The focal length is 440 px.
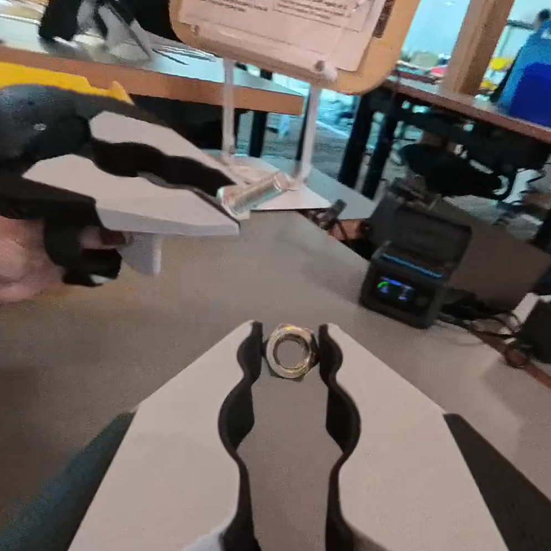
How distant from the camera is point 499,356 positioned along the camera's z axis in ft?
1.30

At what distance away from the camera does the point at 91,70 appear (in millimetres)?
661

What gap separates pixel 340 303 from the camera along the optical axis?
43.0 cm

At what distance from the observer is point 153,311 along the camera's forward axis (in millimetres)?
358

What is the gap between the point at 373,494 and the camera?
0.07 metres

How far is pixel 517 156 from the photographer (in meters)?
1.66

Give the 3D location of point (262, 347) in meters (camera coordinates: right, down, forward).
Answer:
(-0.003, 0.024, 0.137)

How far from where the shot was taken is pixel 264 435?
0.26 meters

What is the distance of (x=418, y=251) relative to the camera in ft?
1.43

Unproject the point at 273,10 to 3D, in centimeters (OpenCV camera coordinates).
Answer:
(0.2, -30.9, 62.7)

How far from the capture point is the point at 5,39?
0.66m

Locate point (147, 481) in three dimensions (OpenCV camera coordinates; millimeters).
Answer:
(-23, 37, 75)
